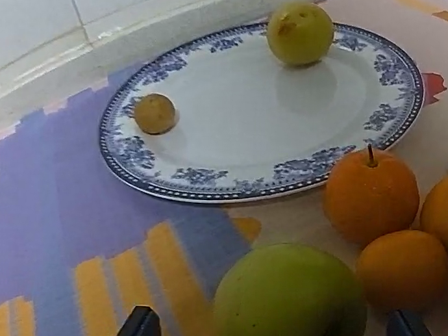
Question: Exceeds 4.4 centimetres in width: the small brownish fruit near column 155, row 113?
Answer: no

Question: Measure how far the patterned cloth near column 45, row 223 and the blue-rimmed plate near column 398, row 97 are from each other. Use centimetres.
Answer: Roughly 22.7 centimetres.

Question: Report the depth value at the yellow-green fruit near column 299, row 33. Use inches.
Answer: Somewhere near 10.1 inches.

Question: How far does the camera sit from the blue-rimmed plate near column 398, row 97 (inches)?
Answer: Close to 8.9 inches.

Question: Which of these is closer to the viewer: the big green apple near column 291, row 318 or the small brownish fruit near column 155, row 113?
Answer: The big green apple is nearer the lens.

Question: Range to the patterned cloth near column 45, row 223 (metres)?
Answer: The depth is 0.212 metres.

